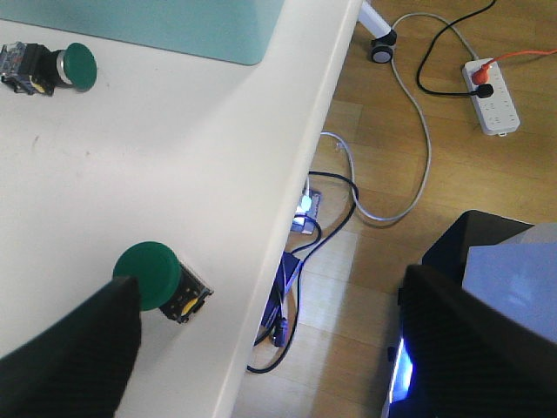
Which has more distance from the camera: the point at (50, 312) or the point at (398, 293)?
the point at (398, 293)

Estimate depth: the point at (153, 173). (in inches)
13.5 in

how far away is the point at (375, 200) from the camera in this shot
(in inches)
42.8 in

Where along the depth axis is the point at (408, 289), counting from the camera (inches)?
4.3 in

